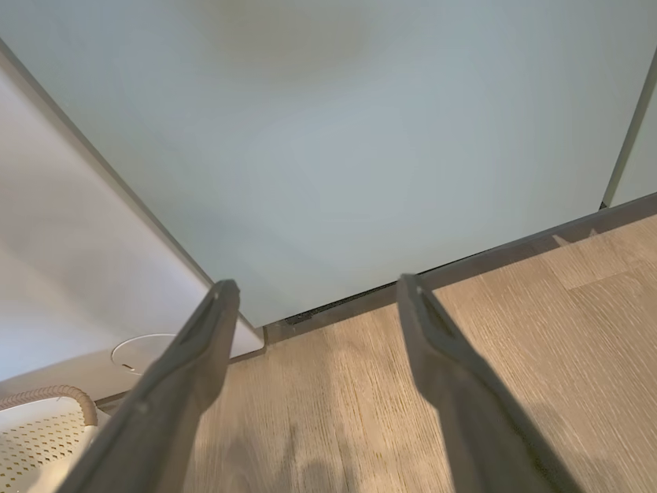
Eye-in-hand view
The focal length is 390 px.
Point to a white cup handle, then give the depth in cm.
I can't tell, because I don't see any white cup handle.
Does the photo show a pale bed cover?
nope
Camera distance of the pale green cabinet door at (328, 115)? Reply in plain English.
Roughly 27.0 cm.
